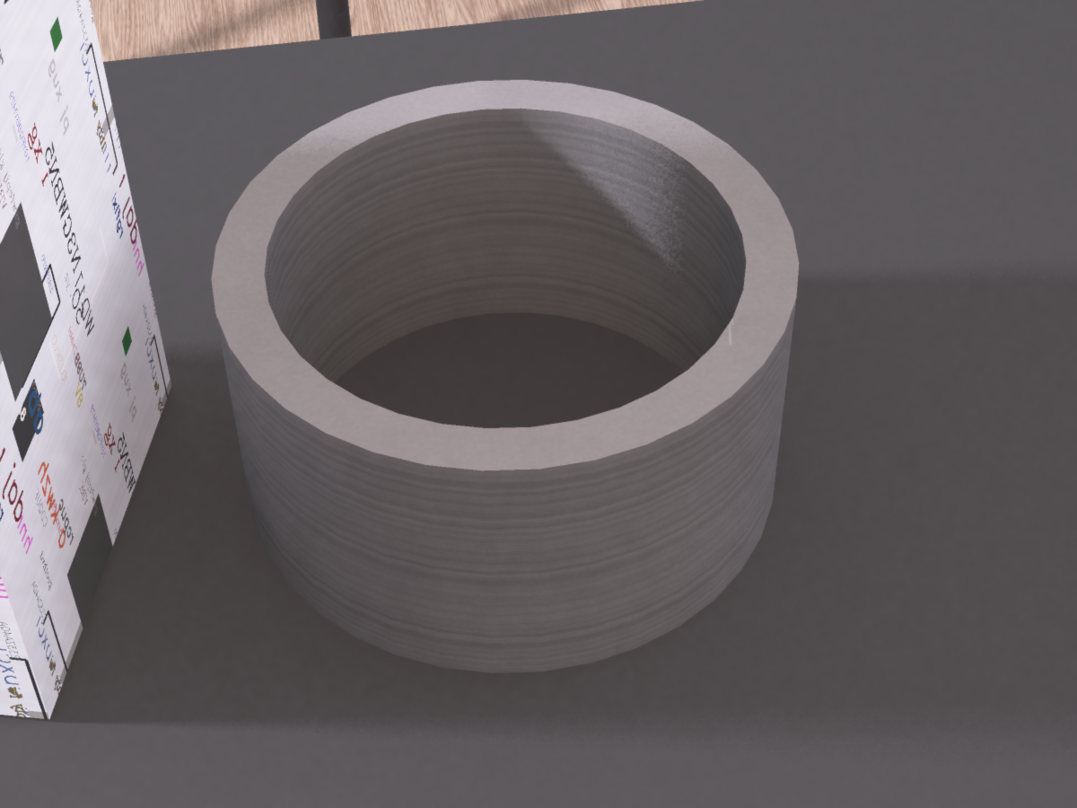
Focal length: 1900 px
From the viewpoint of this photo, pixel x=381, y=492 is eleven inches away.
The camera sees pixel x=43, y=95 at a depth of eleven inches.
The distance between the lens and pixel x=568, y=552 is eleven inches.
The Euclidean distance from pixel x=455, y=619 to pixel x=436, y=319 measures three inches.
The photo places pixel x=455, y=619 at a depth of twelve inches.
